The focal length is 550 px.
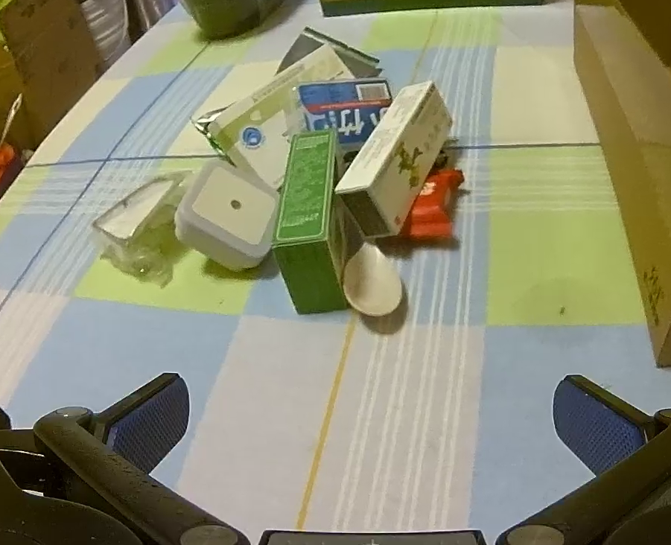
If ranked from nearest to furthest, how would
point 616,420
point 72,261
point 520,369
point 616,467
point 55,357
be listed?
point 616,467 < point 616,420 < point 520,369 < point 55,357 < point 72,261

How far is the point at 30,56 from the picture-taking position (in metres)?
1.108

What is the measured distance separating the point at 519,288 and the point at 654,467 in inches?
9.84

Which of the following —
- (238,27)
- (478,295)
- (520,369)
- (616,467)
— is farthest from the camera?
(238,27)

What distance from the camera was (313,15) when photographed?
660 millimetres

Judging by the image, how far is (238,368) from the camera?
312 mm

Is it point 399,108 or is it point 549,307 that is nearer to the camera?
point 549,307

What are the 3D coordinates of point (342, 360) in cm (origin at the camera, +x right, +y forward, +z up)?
(0.4, 30.1, -4.8)

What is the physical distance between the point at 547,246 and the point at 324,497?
0.199m

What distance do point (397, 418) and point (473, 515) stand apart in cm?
6.3

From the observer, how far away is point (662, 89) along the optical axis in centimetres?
21.5

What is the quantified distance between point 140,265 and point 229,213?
0.080 m

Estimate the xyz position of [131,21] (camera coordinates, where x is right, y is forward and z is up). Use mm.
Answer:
(-681, 1614, 810)

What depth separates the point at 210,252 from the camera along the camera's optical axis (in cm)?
34.9

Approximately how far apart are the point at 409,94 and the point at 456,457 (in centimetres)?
25.2

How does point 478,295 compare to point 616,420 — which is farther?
point 478,295

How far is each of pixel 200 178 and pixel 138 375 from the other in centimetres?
13.3

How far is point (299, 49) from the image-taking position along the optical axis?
1.623 feet

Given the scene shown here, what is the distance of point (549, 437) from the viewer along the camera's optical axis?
0.798 feet

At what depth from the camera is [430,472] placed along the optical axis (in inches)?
9.67

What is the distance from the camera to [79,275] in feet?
1.310

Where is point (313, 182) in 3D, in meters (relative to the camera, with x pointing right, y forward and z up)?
(-0.013, 0.326, 0.053)

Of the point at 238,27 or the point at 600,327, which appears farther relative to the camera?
the point at 238,27
